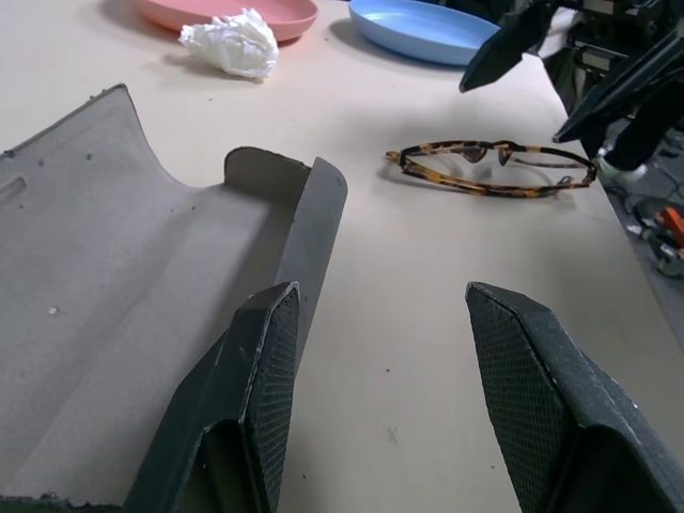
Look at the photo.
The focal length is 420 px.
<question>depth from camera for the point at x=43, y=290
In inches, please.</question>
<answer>5.5in</answer>
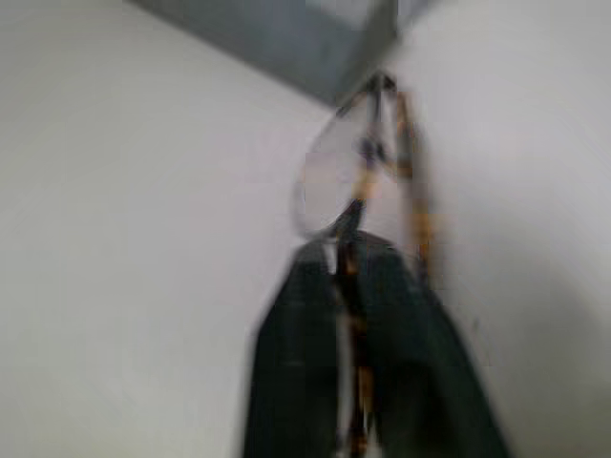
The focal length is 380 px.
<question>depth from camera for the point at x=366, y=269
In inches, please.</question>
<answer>2.9in</answer>
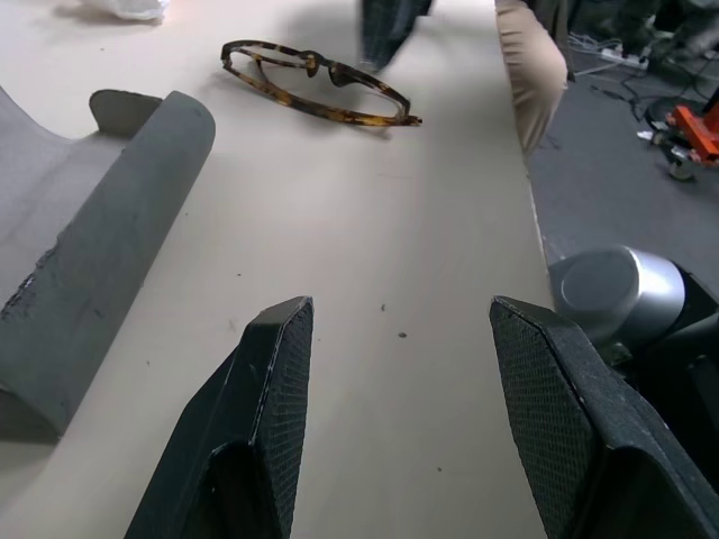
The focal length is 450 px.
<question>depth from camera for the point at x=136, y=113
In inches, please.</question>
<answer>8.2in</answer>
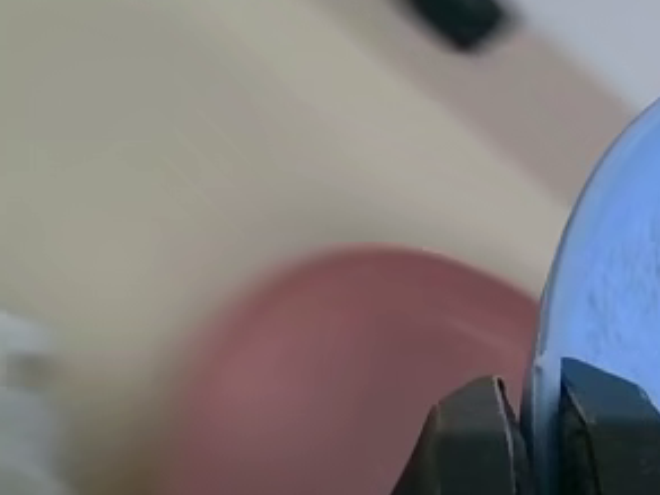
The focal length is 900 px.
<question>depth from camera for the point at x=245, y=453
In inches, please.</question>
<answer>8.3in</answer>
